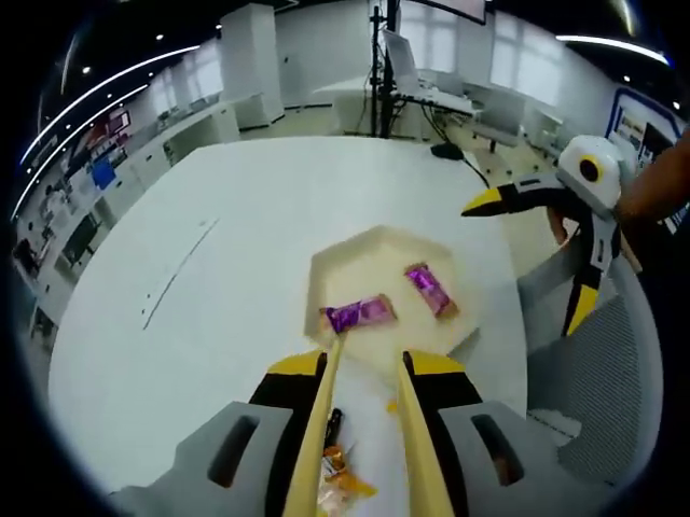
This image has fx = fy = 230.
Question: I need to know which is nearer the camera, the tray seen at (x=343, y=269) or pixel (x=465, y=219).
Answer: the tray seen at (x=343, y=269)

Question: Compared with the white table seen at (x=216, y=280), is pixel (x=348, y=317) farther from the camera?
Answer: no

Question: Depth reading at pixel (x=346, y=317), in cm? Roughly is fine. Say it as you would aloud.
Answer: twenty-five centimetres

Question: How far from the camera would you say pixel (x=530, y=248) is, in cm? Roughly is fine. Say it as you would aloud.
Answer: one hundred thirty-six centimetres

